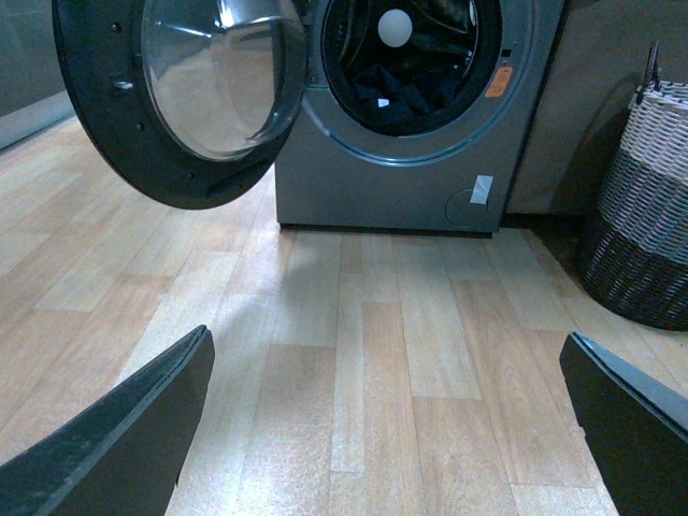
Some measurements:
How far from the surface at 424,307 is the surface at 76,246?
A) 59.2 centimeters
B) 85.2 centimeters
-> B)
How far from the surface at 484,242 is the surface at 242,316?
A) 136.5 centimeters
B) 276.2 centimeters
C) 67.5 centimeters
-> C)
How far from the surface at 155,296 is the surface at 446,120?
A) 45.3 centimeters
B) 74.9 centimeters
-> B)
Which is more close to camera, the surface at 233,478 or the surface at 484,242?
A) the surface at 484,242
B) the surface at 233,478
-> B)
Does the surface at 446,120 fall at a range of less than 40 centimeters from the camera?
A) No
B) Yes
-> A)
